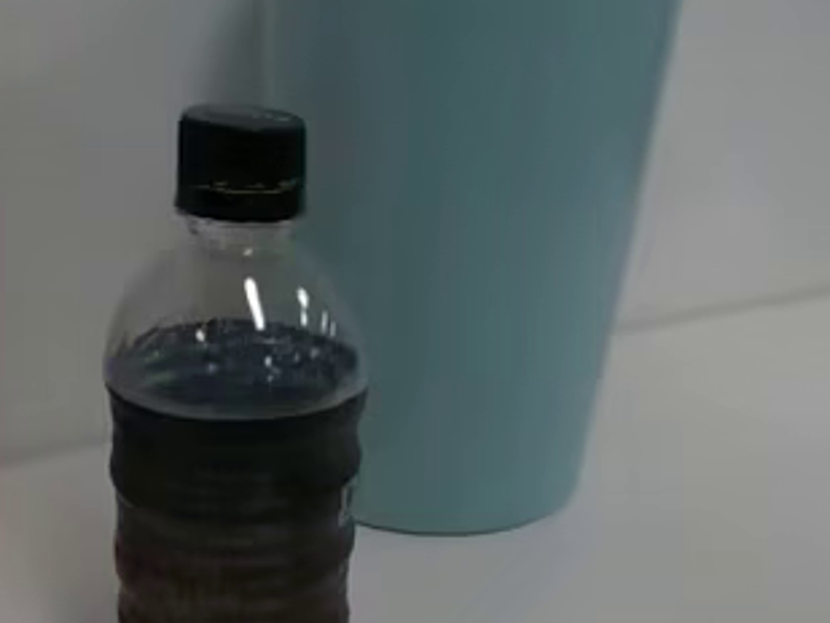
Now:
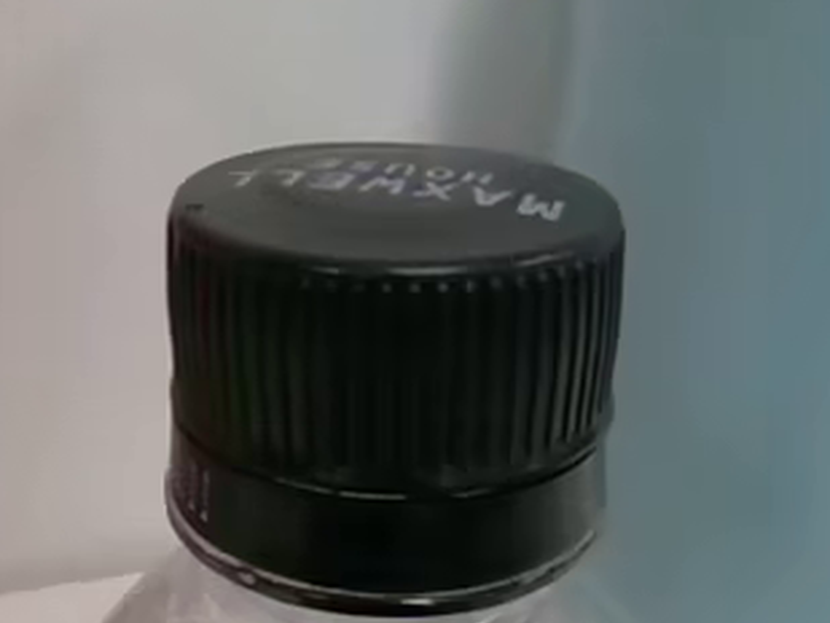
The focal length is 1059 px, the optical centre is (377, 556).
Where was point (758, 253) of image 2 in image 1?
[366, 191]
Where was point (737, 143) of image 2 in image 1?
[347, 138]
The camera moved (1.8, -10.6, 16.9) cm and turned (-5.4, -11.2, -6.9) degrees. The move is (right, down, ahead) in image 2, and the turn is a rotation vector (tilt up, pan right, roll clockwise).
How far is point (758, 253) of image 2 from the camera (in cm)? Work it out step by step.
Match in image 1: (366, 191)
Lens distortion: small
Without the rotation = (366, 191) rotated by (5.4, 11.2, 6.9) degrees = (632, 80)
Parallax in y = 80 − 253 = -173 px
Pixels from centre = 80 − 556 = -476 px
Depth = (focal length × move down − pixels from centre × move ahead) ÷ parallax = (1059 × (-10.6) − (-476) × 16.9) ÷ (-173) = (-11225.4 − (-8044.4)) ÷ (-173) = -3181 ÷ (-173) = 18.4 cm
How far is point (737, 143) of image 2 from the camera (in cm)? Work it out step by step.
Match in image 1: (347, 138)
Lens distortion: small
Without the rotation = (347, 138) rotated by (5.4, 11.2, 6.9) degrees = (619, 21)
Parallax in y = 21 − 143 = -122 px
Pixels from centre = 21 − 556 = -535 px
Depth = (focal length × move down − pixels from centre × move ahead) ÷ parallax = (1059 × (-10.6) − (-535) × 16.9) ÷ (-122) = (-11225.4 − (-9041.5)) ÷ (-122) = -2183.9 ÷ (-122) = 17.9 cm
